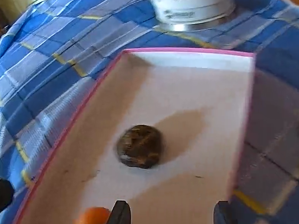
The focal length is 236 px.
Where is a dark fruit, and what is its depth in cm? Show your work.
Pixel: (140, 146)
Edge pixels: (116, 143), (163, 149)
Size in the image = √((163 - 116)² + (149 - 143)²) = 47 px
True size ≈ 4.7 cm
Depth = focal length · true size / size in the image = 236 · 4.7 / 47 = 23.6 cm
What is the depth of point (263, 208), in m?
0.19
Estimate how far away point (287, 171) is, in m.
0.20
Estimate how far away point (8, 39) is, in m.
0.63
